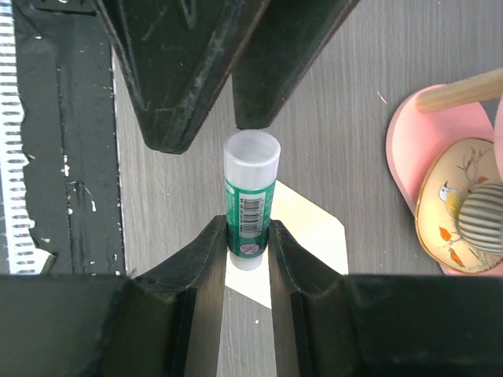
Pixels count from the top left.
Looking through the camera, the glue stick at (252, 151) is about 10.8 centimeters away.
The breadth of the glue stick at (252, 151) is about 1.8 centimeters.
